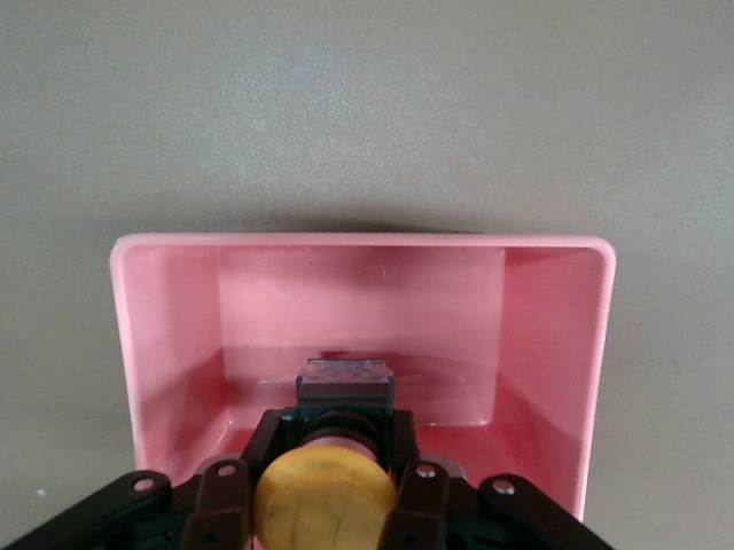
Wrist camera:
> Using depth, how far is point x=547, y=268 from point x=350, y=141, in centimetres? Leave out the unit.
9.5
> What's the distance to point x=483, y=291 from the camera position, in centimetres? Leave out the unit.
20.3
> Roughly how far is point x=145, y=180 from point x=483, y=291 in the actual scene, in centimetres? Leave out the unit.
15.6
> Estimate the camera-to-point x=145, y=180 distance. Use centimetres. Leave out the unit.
18.7
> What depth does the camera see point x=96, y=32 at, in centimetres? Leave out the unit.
17.5
